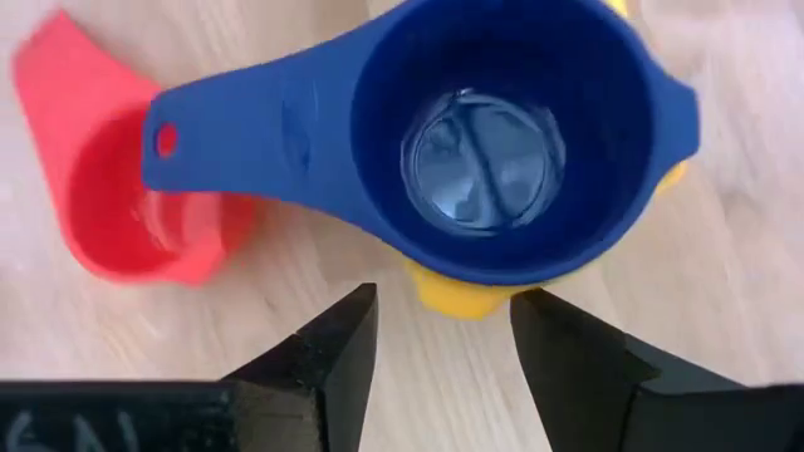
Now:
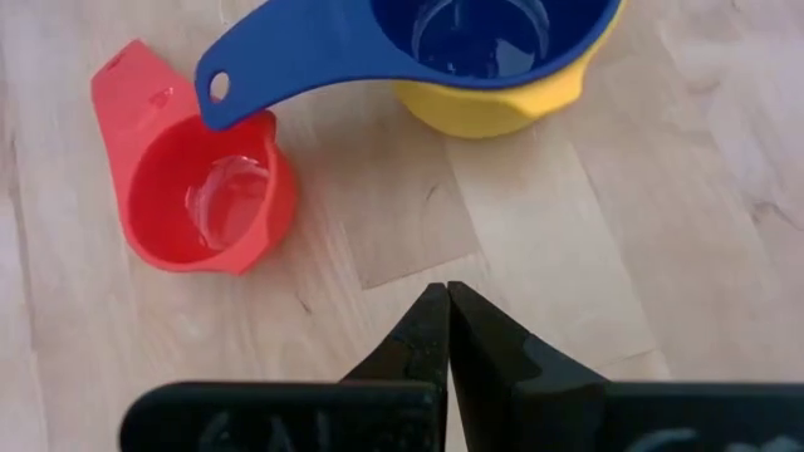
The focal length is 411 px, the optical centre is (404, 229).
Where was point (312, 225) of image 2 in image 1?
[273, 221]
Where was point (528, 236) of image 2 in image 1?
hidden
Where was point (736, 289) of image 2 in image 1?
[702, 280]
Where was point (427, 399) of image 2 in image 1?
on the gripper
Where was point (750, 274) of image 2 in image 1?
[716, 265]
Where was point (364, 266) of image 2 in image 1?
[330, 264]
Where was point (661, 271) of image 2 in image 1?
[630, 264]
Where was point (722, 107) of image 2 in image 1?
[700, 90]
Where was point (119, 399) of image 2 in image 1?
hidden
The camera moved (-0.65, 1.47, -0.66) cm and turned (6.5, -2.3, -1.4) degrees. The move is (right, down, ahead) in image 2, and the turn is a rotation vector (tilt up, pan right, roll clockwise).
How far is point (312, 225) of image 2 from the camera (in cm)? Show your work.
Same point in image 1: (273, 221)
Lens distortion: small
Without the rotation = (273, 221) rotated by (-6.5, 2.3, 1.4) degrees = (290, 265)
Disparity in y = 265 − 225 = 40 px
Pixels from centre = 265 − 229 = 36 px
Depth = (focal length × move down − pixels from centre × move ahead) ÷ disparity = (411 × 1.47 − 36 × (-0.66)) ÷ 40 = (604.17 − (-23.76)) ÷ 40 = 627.93 ÷ 40 = 15.7 cm
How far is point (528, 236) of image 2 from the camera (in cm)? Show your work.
Same point in image 1: hidden, so can't triangulate
Estimated depth ≈ 14.8 cm
